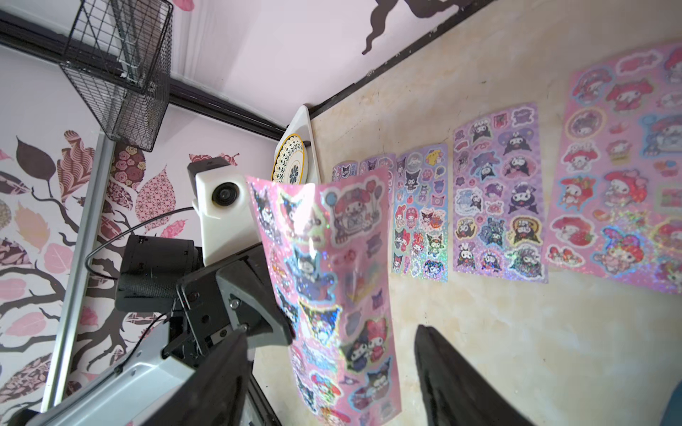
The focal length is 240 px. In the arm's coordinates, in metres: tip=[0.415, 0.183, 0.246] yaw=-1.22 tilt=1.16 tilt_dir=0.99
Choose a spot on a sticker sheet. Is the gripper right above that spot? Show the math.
Sticker sheet: pixel (614, 235)
Spot straight below the gripper: (534, 320)
Error right in the picture: about 0.067 m
Error up in the picture: about 0.060 m
Picture right, in the arm's axes = (cos(yaw), sin(yaw)) = (cos(-1.22), sin(-1.22)) = (0.344, -0.939)
Picture up, in the arm's axes = (-sin(yaw), cos(yaw)) = (0.939, 0.344)
Move = error right * picture right + error up * picture up = 0.067 * (0.344, -0.939) + 0.060 * (0.939, 0.344) = (0.079, -0.042) m
New position = tip + move = (0.415, 0.183) + (0.079, -0.042) = (0.494, 0.141) m
Distance to move = sqrt(0.079^2 + (-0.042)^2) = 0.089 m
Lined up (within 0.02 m)? 0.089 >= 0.02, so no
